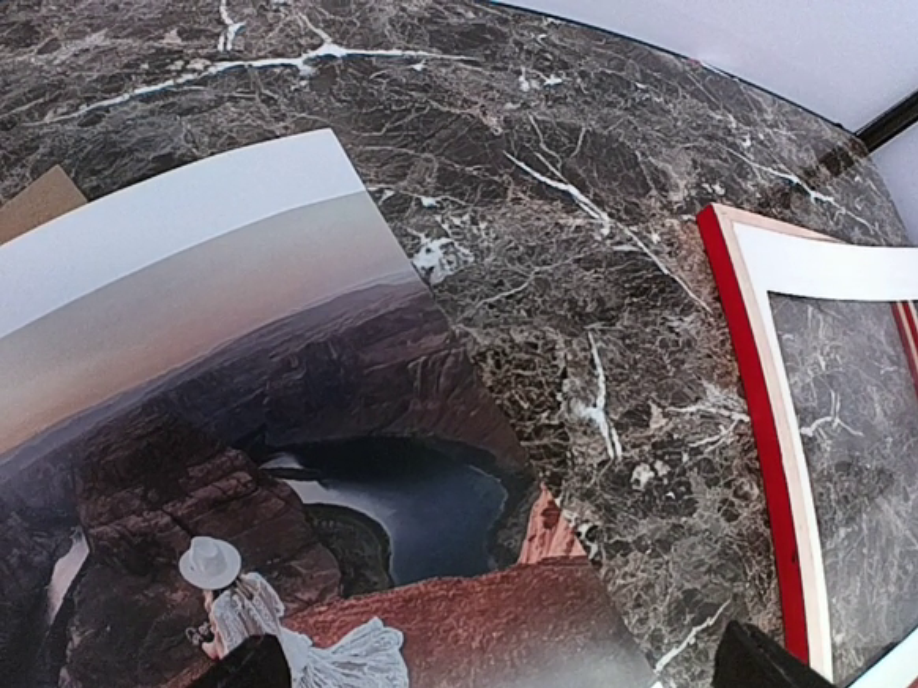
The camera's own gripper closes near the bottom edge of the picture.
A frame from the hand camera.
Compute the lateral displacement of the pane seen at x=857, y=403 from the center of the fingertips.
a. left by 0.311 m b. right by 0.311 m
=> b
From the tips of the fingers, how far forward along the approach axis is the pane seen at x=857, y=403?
a. 0.041 m b. 0.152 m c. 0.291 m d. 0.079 m
=> c
